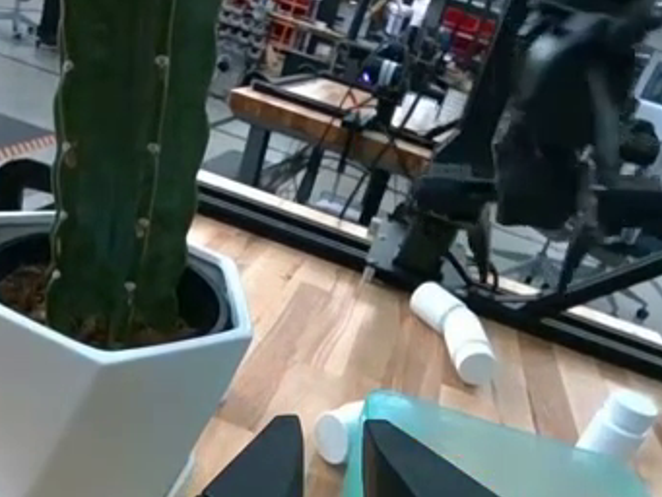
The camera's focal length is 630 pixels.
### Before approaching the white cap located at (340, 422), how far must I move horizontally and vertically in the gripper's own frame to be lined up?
Right 28 mm / down 138 mm.

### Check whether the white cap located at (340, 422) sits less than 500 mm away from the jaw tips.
Yes.

